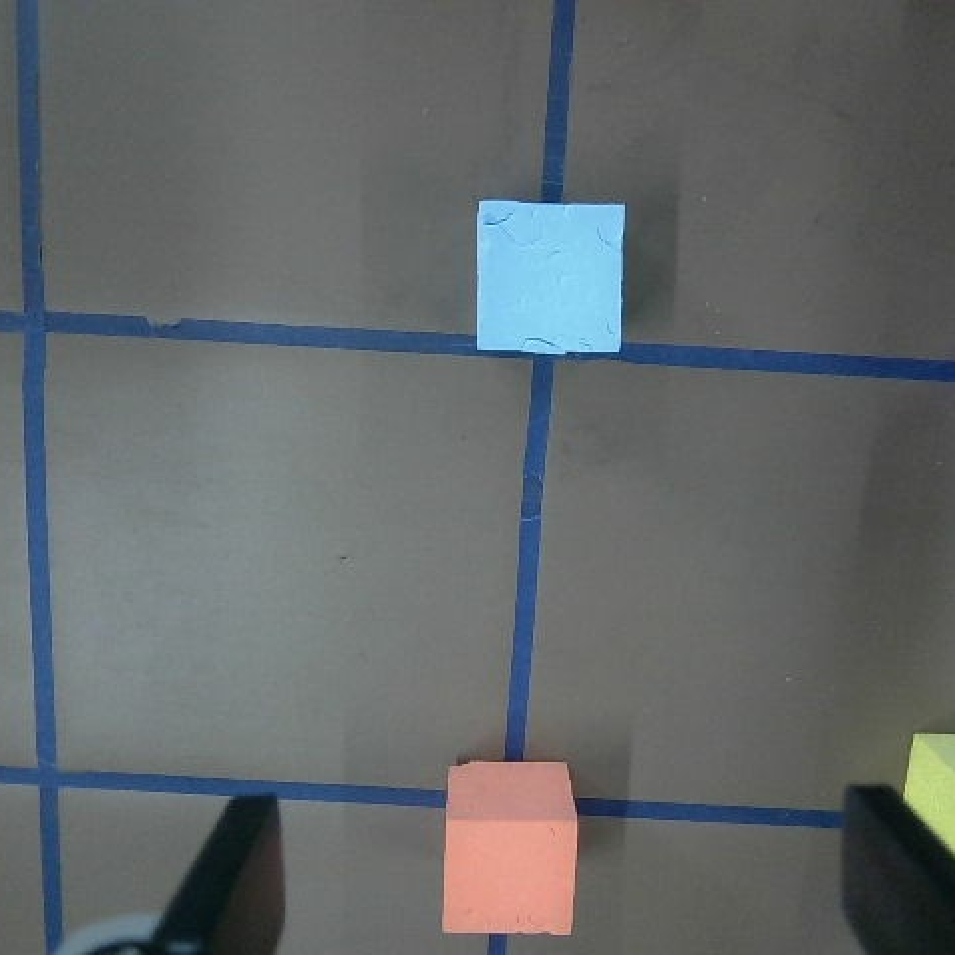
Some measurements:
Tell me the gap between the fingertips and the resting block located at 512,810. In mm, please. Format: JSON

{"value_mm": 291}

